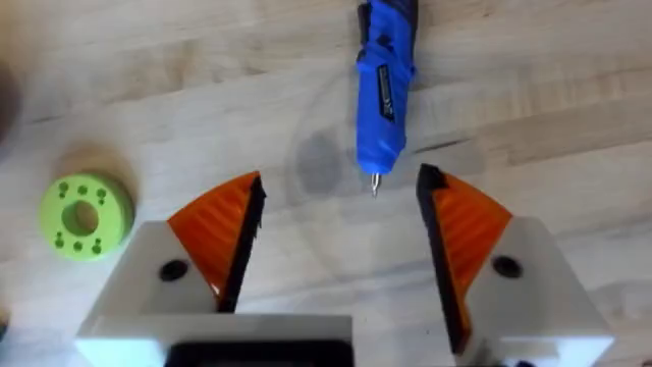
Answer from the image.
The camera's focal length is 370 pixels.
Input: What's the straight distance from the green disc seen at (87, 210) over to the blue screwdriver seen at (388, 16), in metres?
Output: Roughly 0.377 m.
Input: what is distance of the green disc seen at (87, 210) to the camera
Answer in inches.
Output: 16.0 in from the camera.
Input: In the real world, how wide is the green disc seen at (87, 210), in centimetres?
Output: About 9.5 cm, judging by the image.
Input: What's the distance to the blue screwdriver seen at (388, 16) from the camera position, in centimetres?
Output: About 36.2 cm from the camera.
